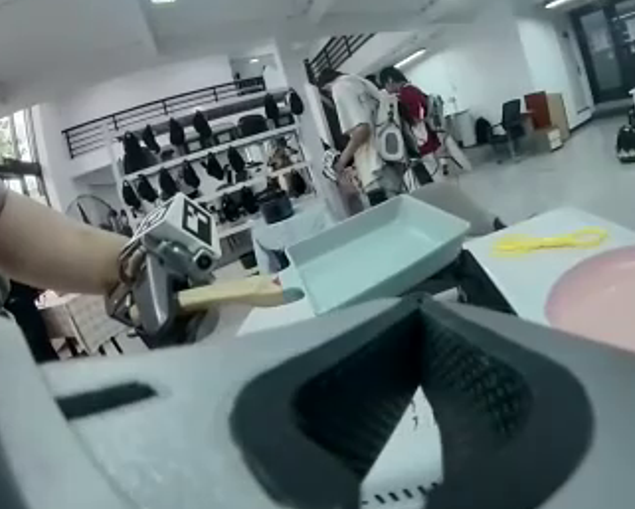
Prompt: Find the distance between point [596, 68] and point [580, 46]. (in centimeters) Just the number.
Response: 56.9

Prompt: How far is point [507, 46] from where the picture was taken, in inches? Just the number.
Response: 128.1

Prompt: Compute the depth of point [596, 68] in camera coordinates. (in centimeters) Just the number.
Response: 319.1

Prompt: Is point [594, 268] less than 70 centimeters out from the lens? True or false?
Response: True.

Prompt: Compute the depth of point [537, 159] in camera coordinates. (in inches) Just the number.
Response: 133.9

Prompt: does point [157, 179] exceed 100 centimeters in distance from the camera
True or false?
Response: True.

